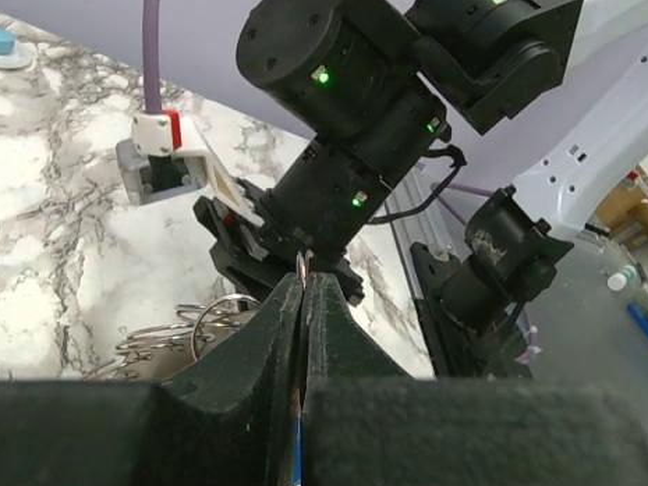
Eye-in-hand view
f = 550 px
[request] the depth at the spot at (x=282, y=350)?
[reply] 9.2 centimetres
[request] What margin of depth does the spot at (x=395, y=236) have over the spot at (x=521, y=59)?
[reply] 38.5 centimetres
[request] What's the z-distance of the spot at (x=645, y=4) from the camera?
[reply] 29.6 centimetres
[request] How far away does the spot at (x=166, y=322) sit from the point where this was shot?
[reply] 39.3 centimetres
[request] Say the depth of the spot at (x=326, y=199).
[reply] 30.2 centimetres
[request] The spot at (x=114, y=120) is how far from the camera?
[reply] 53.4 centimetres
